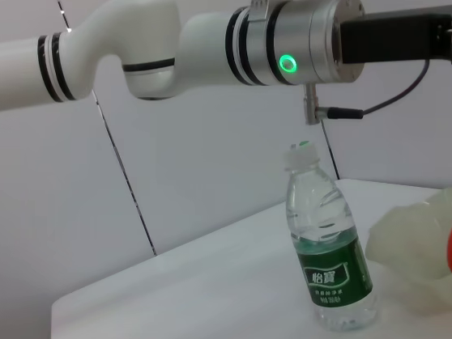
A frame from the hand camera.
Operator: How far would I have to move to get from the fruit plate at pixel (408, 239) to the bottle at pixel (321, 225) in a straight line? Tell me briefly.
Robot: Roughly 0.147 metres in a straight line.
Operator: How far into the scene is the bottle, counting from the camera? Tell me briefly.
Robot: 0.436 metres from the camera.
Operator: Could a parallel gripper set to 0.03 metres close around the bottle? Yes or no?
Robot: no
Operator: Actual length of the bottle, please. Tell me briefly.
Robot: I'd guess 0.175 metres.
